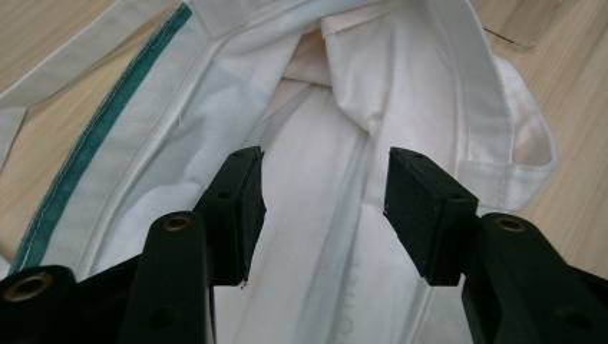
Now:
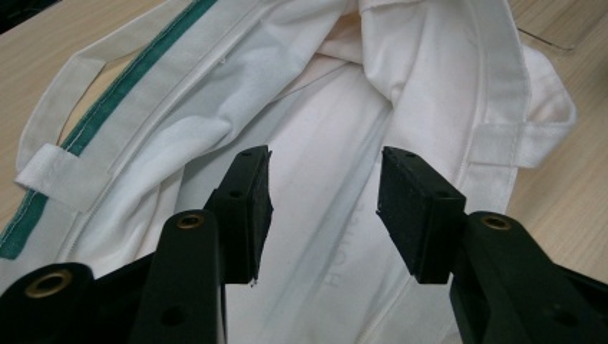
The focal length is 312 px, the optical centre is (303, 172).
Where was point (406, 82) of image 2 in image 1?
[383, 114]
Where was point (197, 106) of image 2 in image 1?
[159, 175]
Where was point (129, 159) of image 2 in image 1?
[95, 259]
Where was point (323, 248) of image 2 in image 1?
[323, 301]
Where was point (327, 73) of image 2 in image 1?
[292, 98]
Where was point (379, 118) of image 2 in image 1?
[356, 148]
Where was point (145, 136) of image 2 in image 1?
[107, 227]
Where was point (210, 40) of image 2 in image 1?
[160, 102]
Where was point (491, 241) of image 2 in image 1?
on the gripper
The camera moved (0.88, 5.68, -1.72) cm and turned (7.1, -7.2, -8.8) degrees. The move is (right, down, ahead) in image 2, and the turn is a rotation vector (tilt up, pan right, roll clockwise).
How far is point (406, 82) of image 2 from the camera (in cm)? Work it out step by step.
Match in image 1: (383, 114)
Lens distortion: small
Without the rotation = (383, 114) rotated by (-7.1, 7.2, 8.8) degrees = (430, 168)
Parallax in y = 168 - 82 = 86 px
Pixels from centre = 168 - 172 = -4 px
Depth = (focal length * move down - pixels from centre * move ahead) / parallax = (312 * 5.68 - (-4) * (-1.72)) / 86 = (1772.16 - 6.88) / 86 = 1765.28 / 86 = 20.5 cm
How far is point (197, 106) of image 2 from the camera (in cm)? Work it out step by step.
Match in image 1: (159, 175)
Lens distortion: small
Without the rotation = (159, 175) rotated by (-7.1, 7.2, 8.8) degrees = (202, 194)
Parallax in y = 194 - 106 = 88 px
Pixels from centre = 194 - 172 = 22 px
Depth = (focal length * move down - pixels from centre * move ahead) / parallax = (312 * 5.68 - 22 * (-1.72)) / 88 = (1772.16 - (-37.84)) / 88 = 1810 / 88 = 20.6 cm
